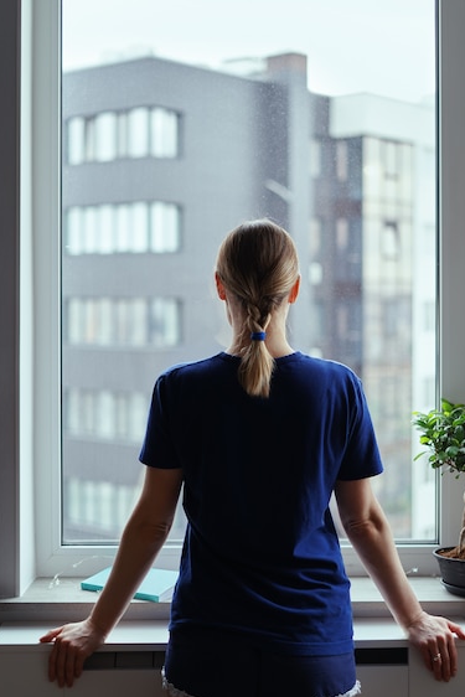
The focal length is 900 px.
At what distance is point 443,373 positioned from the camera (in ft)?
7.09

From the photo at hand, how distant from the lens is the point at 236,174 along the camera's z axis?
217 centimetres

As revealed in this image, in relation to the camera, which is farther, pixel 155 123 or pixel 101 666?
pixel 155 123

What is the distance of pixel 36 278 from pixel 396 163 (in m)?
0.91

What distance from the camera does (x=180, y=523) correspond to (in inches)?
86.3

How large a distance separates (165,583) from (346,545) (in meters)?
0.45

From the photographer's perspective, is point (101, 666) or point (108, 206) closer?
point (101, 666)

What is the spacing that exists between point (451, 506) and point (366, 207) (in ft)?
2.46

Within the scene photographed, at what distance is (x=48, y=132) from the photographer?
2.11 metres

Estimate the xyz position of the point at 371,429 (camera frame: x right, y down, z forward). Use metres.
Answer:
(0.27, 0.16, 1.73)

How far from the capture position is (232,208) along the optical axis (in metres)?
2.17

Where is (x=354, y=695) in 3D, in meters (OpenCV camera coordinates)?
(0.22, 0.64, 1.67)

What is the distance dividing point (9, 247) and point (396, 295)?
92 cm

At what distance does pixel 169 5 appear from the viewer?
7.06 feet

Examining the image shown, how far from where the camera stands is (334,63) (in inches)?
84.9

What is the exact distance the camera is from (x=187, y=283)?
2177 mm

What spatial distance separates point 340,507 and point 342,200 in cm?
78

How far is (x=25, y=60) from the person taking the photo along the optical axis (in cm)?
200

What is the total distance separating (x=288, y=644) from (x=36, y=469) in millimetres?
857

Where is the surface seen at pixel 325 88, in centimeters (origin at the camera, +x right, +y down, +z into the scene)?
(22, -63, 216)

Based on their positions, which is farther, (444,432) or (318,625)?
(444,432)
